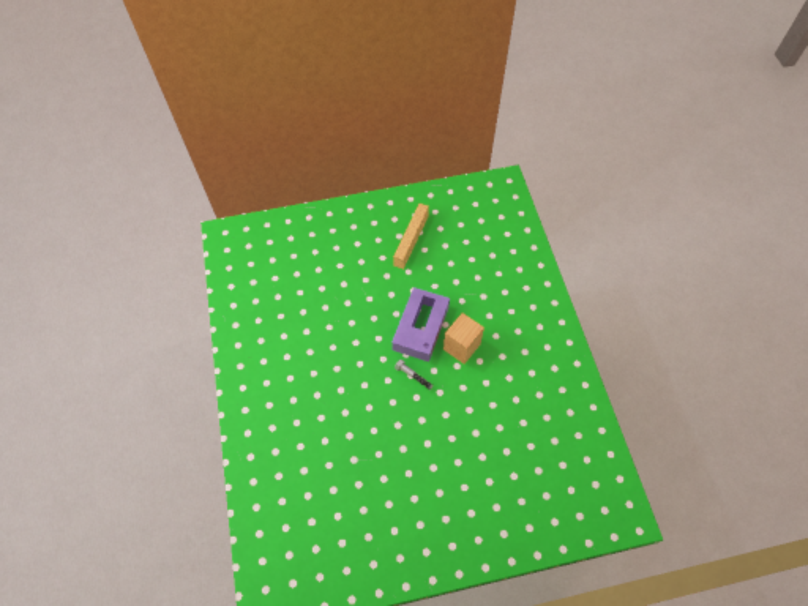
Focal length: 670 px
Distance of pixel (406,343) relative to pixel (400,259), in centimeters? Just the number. 17.6
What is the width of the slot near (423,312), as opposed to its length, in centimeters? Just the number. 2.5
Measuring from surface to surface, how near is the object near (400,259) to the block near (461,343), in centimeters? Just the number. 16.8
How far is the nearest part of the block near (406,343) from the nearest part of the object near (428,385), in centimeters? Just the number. 1.5
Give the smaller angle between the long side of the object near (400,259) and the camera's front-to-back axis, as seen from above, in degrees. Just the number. 23
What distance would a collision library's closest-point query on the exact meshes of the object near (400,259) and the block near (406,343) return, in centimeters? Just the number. 6.2
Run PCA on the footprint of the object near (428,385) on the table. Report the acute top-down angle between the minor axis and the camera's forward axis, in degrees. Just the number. 38
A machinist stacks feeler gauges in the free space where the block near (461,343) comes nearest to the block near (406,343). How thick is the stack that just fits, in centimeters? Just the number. 1.7
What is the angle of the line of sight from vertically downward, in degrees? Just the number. 28
